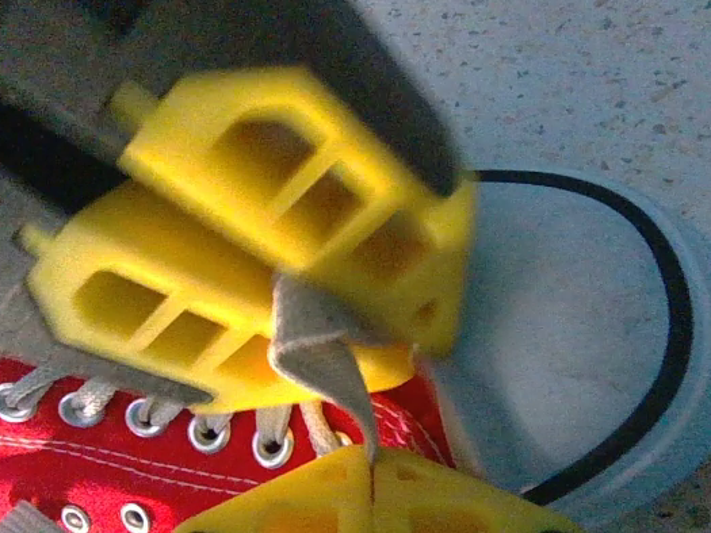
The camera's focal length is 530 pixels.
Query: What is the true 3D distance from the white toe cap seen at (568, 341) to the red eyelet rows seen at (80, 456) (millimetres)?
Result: The distance is about 109 millimetres.
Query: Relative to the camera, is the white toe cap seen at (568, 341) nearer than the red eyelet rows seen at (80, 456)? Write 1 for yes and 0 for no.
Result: 1
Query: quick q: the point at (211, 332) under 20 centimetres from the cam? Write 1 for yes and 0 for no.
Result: 1
